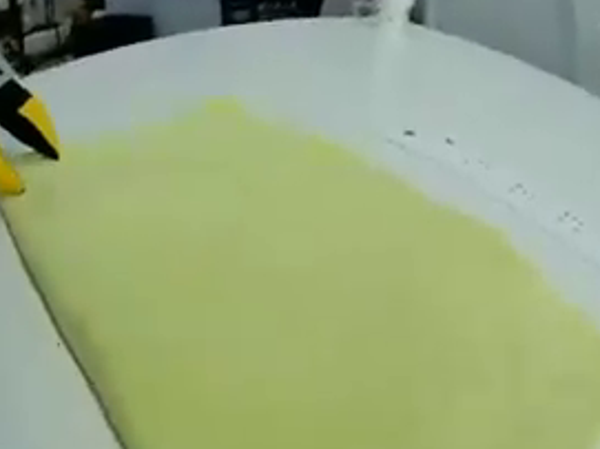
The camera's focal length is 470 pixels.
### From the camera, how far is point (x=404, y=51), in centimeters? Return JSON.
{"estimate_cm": 67.0}

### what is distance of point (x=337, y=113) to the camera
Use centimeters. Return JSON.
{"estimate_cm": 40.0}

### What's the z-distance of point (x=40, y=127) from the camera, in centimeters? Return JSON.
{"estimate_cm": 28.8}

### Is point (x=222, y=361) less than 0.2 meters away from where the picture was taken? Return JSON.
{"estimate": true}

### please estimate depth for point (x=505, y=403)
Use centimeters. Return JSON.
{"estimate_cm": 16.0}

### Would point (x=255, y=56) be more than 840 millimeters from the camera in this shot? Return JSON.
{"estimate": false}

